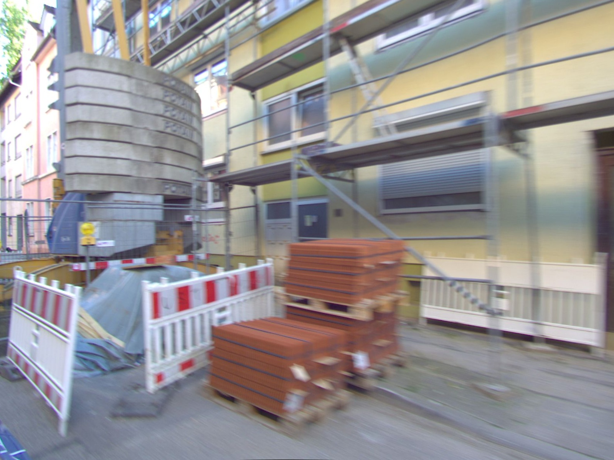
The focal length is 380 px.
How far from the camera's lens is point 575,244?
15.6ft

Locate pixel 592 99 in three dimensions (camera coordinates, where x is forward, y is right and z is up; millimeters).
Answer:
(3423, 2464, 1096)

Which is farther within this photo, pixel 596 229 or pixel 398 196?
pixel 398 196

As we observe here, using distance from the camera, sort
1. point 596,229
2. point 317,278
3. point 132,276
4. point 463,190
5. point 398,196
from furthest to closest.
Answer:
1. point 317,278
2. point 398,196
3. point 463,190
4. point 132,276
5. point 596,229

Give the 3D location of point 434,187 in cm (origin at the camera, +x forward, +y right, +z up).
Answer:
(592, 193, 63)

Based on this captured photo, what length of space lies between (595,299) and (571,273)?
0.36 m

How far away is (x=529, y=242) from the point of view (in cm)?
507

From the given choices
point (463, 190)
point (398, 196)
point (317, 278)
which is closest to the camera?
point (463, 190)

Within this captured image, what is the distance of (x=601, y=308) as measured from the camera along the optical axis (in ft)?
15.1

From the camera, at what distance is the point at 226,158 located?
932 centimetres

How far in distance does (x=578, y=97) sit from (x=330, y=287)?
4925 millimetres

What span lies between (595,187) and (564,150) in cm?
56

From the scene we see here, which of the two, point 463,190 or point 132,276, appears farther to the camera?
point 463,190

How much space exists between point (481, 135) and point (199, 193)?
5.41 meters

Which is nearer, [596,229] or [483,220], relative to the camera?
[596,229]

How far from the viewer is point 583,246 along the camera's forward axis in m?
4.71

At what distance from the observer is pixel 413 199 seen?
6.23m

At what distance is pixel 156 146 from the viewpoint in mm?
6785

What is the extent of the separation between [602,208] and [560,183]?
1.68ft

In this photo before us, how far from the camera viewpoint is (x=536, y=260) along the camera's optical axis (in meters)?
5.03

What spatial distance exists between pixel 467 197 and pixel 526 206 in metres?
0.78

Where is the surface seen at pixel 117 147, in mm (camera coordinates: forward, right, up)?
(6334, -3214, 1368)

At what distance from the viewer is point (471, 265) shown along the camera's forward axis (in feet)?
18.1
